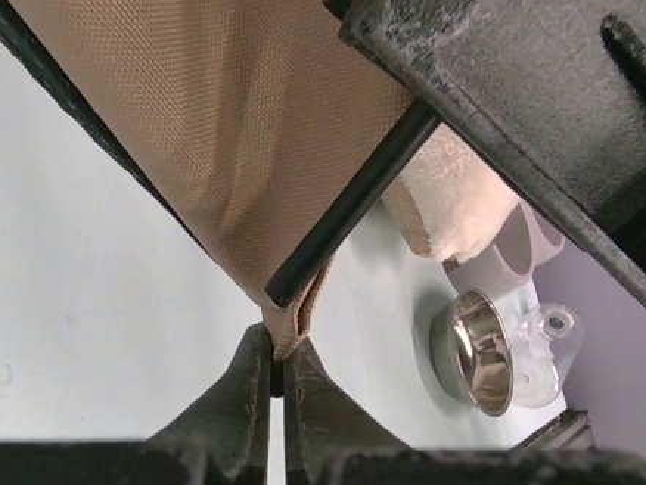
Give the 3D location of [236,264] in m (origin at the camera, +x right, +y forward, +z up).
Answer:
(-0.018, 0.118, -0.005)

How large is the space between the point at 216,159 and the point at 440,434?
436 millimetres

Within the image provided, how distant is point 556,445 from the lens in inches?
27.17

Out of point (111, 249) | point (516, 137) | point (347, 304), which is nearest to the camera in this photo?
point (516, 137)

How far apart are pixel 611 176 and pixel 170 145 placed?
3.13 inches

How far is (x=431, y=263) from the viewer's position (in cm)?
56.4

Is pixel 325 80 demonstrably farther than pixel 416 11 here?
Yes

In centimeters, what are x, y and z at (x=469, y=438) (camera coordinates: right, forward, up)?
(13.5, 53.1, -18.2)

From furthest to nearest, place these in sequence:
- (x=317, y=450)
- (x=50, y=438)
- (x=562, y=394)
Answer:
(x=562, y=394) > (x=50, y=438) > (x=317, y=450)

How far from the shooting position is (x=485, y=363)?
56.0cm

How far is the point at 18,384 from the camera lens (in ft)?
0.76

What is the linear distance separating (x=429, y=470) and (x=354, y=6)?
66 millimetres

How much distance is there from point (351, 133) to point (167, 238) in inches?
9.20

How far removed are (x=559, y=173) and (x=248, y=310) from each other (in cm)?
26.9

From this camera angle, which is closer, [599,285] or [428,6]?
[428,6]

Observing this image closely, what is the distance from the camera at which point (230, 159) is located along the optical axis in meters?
0.12

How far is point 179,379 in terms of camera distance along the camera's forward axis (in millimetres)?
296

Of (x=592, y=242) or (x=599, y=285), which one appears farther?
(x=599, y=285)

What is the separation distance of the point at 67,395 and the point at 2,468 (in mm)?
241

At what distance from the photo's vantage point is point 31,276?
249 millimetres

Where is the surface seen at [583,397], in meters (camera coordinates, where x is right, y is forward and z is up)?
(0.362, 0.810, -0.216)

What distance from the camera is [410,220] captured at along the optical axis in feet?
1.49

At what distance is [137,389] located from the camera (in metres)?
0.28
